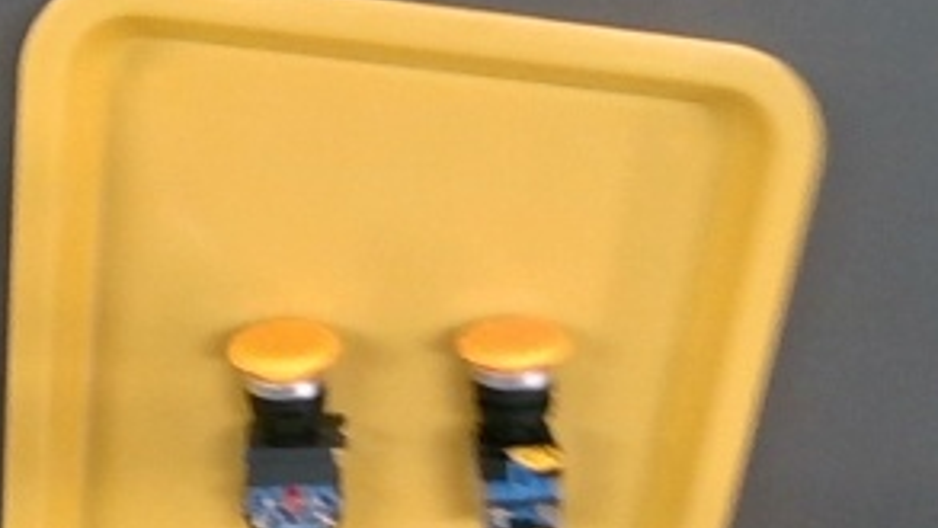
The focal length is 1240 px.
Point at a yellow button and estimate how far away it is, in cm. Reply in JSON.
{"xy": [276, 347], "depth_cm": 44.2}
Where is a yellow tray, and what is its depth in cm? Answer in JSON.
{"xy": [392, 171], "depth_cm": 44.4}
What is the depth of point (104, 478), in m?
0.48
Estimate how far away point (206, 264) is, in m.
0.46
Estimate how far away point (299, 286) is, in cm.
45.9
